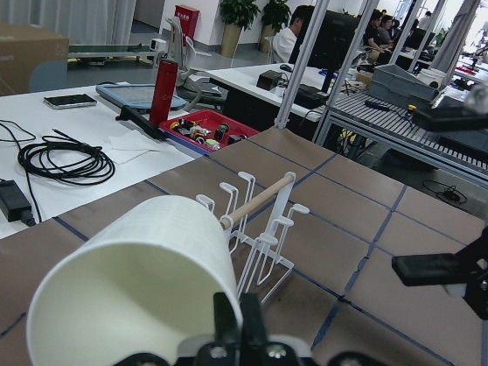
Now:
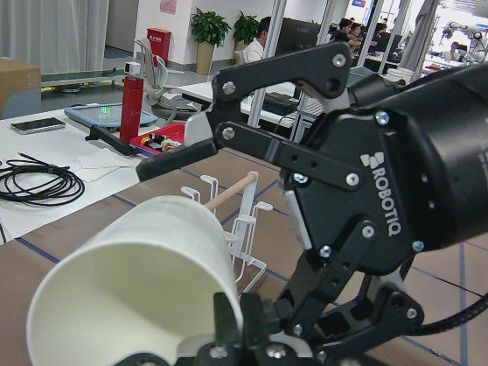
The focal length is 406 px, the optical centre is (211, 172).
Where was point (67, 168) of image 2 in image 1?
[99, 148]
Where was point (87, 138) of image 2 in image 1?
[117, 118]
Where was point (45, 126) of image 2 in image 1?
[77, 102]
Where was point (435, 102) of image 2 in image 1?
moved
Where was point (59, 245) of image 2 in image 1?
[93, 228]
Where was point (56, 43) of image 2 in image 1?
[85, 14]
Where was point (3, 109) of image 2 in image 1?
[29, 77]
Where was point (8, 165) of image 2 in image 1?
[42, 140]
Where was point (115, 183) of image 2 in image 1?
[145, 167]
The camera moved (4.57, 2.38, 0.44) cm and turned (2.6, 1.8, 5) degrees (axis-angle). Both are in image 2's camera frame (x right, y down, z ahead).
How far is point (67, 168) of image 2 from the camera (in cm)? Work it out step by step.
Same point in image 1: (99, 148)
Lens distortion: small
Without the rotation = (99, 148) rotated by (-2.6, -1.8, -5) degrees = (84, 177)
Parallax in x = 84 − 67 = 17 px
Pixels from centre = 84 − 211 = -127 px
Depth = (focal length × move right − pixels from centre × move ahead) / parallax = (406 × 4.57 − (-127) × 0.44) / 17 = (1855.42 − (-55.88)) / 17 = 1911.3 / 17 = 112.4 cm
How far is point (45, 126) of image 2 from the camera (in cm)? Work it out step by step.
Same point in image 1: (77, 102)
Lens distortion: small
Without the rotation = (77, 102) rotated by (-2.6, -1.8, -5) degrees = (59, 133)
Parallax in x = 59 − 45 = 14 px
Pixels from centre = 59 − 211 = -152 px
Depth = (focal length × move right − pixels from centre × move ahead) / parallax = (406 × 4.57 − (-152) × 0.44) / 14 = (1855.42 − (-66.88)) / 14 = 1922.3 / 14 = 137.3 cm
